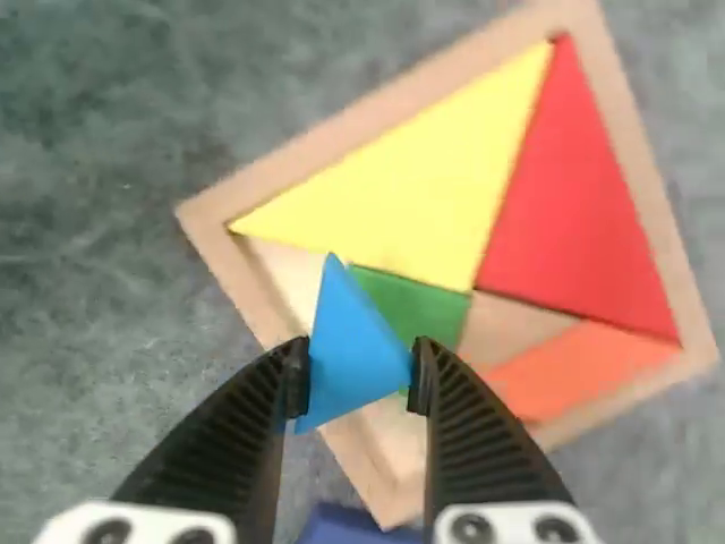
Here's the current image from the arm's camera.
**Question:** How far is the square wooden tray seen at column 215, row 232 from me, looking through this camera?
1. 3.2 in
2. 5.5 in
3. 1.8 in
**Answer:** 2

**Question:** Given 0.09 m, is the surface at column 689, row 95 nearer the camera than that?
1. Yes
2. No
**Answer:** 2

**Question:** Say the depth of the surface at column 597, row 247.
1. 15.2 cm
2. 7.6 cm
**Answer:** 1

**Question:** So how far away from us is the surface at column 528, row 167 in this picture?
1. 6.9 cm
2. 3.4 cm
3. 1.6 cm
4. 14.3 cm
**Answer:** 4

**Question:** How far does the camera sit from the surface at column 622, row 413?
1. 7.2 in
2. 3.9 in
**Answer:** 1

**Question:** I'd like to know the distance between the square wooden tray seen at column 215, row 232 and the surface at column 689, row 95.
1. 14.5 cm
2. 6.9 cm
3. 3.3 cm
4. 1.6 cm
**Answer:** 1

